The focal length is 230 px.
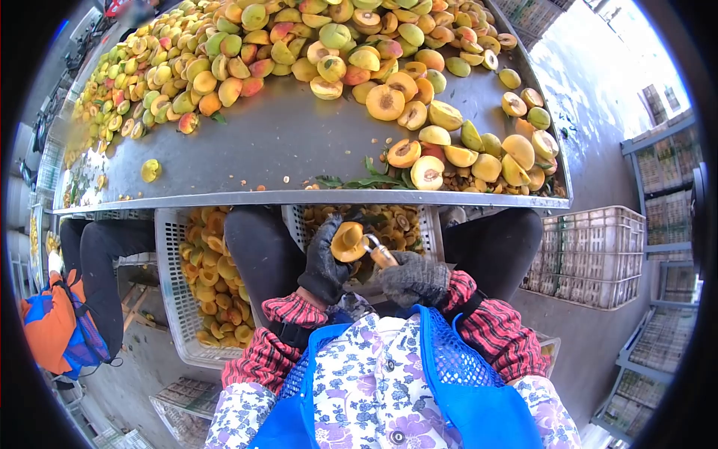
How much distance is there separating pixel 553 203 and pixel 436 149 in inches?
11.31

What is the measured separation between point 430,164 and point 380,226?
0.283m

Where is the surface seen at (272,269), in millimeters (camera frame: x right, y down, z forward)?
(-144, 82, 364)

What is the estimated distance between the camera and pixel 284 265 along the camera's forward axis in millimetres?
406

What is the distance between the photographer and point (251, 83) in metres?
0.412

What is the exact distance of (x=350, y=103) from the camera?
1.425 ft

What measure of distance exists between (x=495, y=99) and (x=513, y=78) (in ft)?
0.339

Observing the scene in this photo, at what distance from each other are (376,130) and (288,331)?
1.252 ft

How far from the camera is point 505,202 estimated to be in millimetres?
352

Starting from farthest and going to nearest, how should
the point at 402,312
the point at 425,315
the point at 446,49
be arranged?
the point at 446,49 > the point at 402,312 > the point at 425,315

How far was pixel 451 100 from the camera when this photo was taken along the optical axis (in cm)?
43.0

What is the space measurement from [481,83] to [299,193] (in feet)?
1.652

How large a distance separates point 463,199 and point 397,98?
0.715ft

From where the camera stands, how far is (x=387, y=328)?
0.273 metres

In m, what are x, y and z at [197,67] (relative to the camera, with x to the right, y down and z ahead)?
(-0.375, -0.358, 0.345)

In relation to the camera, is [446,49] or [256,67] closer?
[256,67]

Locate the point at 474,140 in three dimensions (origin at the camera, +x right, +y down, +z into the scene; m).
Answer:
(0.216, -0.149, 0.370)

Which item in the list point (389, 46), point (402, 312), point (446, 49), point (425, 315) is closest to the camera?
point (425, 315)

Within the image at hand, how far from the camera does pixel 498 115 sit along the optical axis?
0.432 meters

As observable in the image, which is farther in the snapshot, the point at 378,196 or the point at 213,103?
the point at 213,103

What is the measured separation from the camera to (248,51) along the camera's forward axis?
1.200 ft

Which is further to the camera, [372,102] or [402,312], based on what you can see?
[372,102]

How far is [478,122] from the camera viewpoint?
16.91 inches
